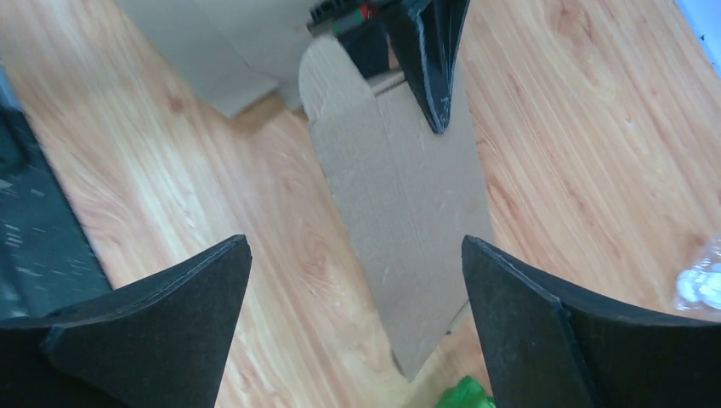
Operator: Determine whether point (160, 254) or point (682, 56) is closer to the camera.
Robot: point (160, 254)
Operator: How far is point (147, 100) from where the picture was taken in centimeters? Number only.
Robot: 33
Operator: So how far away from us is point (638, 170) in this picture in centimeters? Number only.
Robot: 41
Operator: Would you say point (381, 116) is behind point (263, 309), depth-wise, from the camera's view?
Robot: no
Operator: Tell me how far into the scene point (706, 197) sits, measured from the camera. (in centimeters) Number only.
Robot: 42
